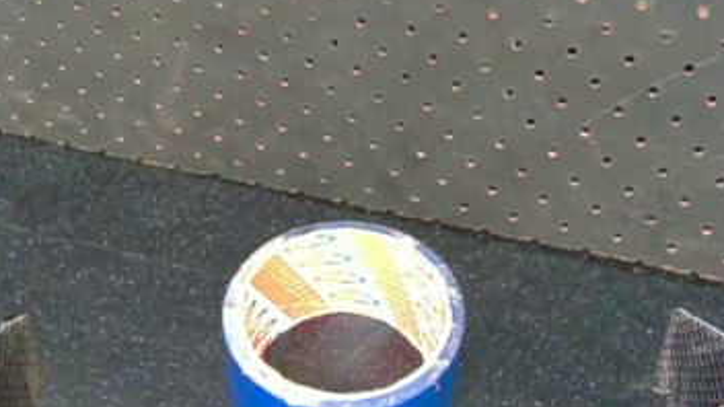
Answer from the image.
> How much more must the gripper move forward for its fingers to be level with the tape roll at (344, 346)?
Around 13.6 cm to go.
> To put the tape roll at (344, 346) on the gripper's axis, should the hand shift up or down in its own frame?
You'd move down.
